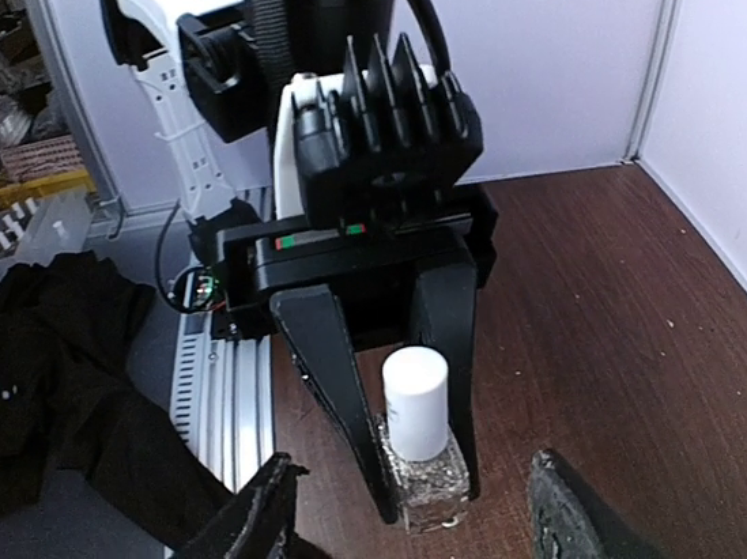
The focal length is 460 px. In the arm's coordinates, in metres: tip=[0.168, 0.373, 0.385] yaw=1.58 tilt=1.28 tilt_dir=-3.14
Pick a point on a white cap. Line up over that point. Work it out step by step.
White cap: at (414, 369)
Spot straight below the gripper: (414, 509)
Offset right in the image: about 0.000 m
Offset up in the image: about 0.024 m
Image right, in the arm's axes = (cos(yaw), sin(yaw)) = (cos(1.58), sin(1.58)) = (-0.009, 1.000)
Image up, in the arm's axes = (-sin(yaw), cos(yaw)) = (-1.000, -0.009)
Move = offset right * image right + offset up * image up = 0.000 * (-0.009, 1.000) + 0.024 * (-1.000, -0.009) = (-0.024, 0.000) m
New position = tip + move = (0.168, 0.373) + (-0.024, 0.000) = (0.144, 0.373) m
Distance to move = sqrt((-0.024)^2 + 0.000^2) = 0.024 m
Already lined up (within 0.02 m)? 0.024 >= 0.02, so no
